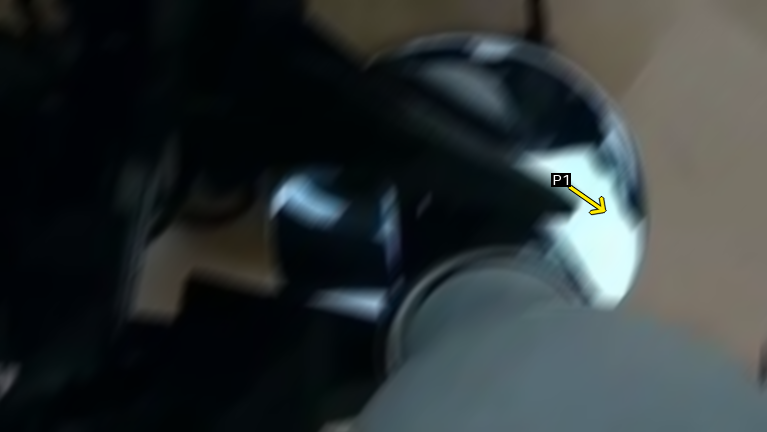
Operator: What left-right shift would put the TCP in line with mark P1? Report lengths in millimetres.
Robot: right: 22 mm
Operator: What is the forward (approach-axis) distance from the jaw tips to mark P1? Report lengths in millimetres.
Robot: ~90 mm
